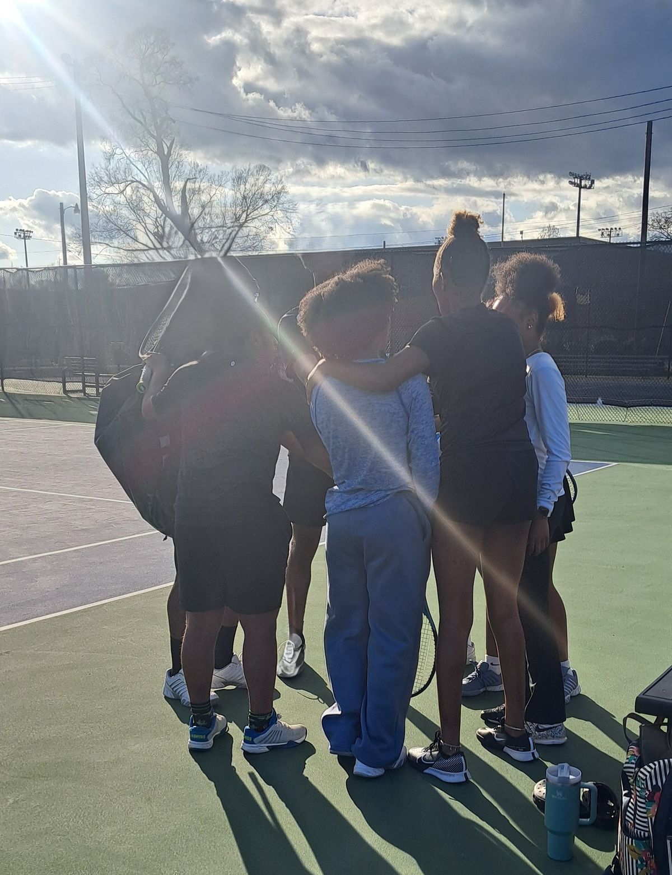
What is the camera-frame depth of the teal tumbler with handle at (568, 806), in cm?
243.4
